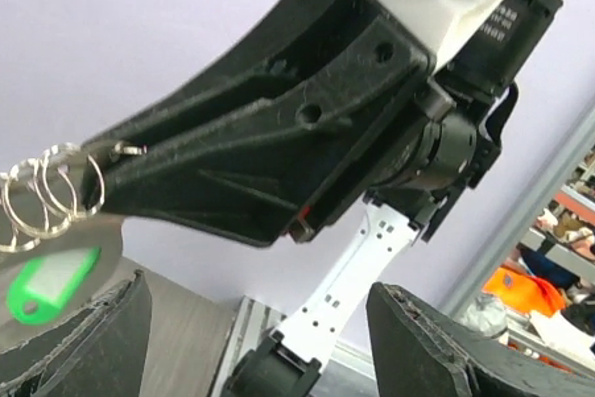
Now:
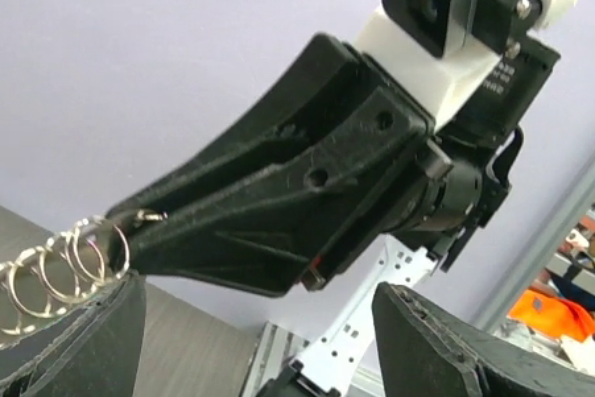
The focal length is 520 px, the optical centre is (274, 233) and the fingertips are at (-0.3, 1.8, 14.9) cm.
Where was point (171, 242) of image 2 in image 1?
[151, 178]
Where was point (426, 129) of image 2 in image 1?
[427, 65]
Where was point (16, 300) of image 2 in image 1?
out of view
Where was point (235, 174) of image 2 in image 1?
[221, 109]
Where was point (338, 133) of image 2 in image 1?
[333, 67]
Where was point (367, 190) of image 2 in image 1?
[363, 130]
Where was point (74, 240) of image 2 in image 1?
[43, 169]
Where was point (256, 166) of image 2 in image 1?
[244, 101]
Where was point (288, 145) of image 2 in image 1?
[278, 82]
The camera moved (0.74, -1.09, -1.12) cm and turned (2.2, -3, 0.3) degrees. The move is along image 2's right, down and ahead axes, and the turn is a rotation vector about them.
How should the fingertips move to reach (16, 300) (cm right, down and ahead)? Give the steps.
Same point in image 1: out of view, so can't triangulate
Estimated depth ≈ 15.5 cm
Right of the camera = (x - centre x) * depth / focal length = (16 - 274) * 15.5 / 520 = -7.7 cm
Down from the camera = (y - centre y) * depth / focal length = (300 - 233) * 15.5 / 520 = 2.0 cm
From the fingertips = (right, down, depth) - fingertips = (-7.7, 2.0, 15.5) - (-0.3, 1.8, 14.9) = (-7.4, 0.2, 0.6) cm
Is that point where the fingertips would close? no
